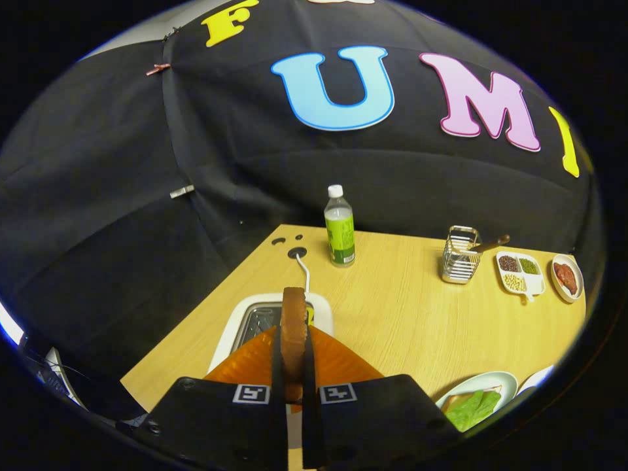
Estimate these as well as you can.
**Does point (178, 174) or the toaster at (237, 327) sit farther from the camera?**
Point (178, 174).

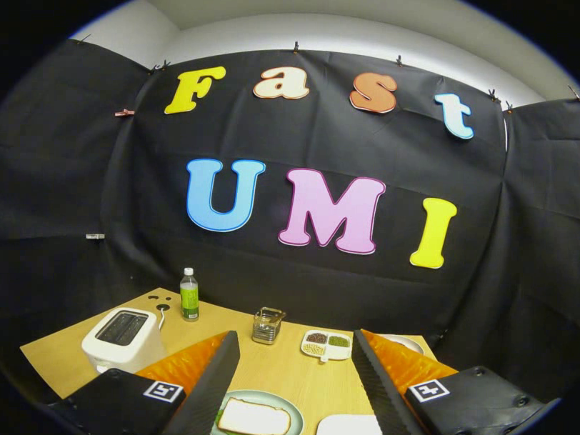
**Does point (361, 112) or the white boxy toaster at (123, 338) sit farther from the camera?**
Point (361, 112).

